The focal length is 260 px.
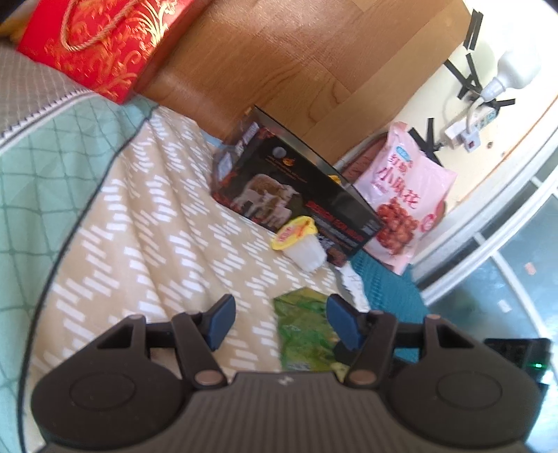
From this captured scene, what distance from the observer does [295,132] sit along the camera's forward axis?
0.426m

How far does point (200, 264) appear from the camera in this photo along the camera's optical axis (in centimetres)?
16.5

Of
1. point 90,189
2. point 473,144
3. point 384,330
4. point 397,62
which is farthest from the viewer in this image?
point 473,144

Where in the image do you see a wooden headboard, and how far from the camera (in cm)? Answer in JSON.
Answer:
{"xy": [296, 70], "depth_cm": 33.7}

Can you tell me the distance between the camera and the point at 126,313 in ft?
0.356

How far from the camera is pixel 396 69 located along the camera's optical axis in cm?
34.1

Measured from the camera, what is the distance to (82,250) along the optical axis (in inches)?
4.30

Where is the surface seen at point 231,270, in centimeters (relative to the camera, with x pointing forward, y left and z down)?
(19.1, 4.0, 2.3)

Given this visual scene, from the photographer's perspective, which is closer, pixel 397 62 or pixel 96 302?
pixel 96 302

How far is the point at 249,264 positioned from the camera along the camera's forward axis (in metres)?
0.211

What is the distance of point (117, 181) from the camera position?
0.490ft

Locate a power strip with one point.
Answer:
[471, 122]

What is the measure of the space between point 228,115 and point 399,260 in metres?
0.425

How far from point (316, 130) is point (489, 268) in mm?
557

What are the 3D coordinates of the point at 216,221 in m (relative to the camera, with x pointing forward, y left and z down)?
(0.216, 0.059, -0.016)

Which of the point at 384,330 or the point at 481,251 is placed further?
the point at 481,251

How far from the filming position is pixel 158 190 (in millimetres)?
178

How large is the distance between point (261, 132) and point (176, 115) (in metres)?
0.156

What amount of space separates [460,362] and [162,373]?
84 millimetres
